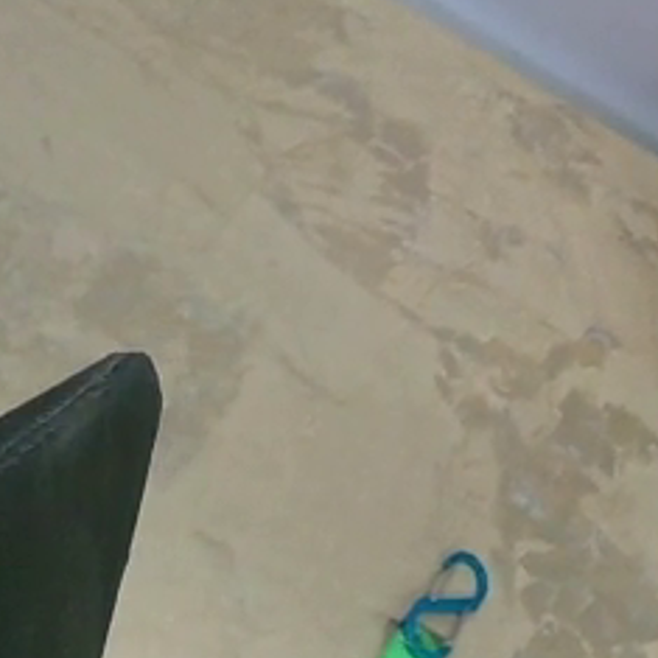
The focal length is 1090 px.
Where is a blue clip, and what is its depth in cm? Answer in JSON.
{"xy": [429, 645], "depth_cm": 42.6}
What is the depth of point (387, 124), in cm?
55.5
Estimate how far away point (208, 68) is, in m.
0.515
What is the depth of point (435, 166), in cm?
55.8
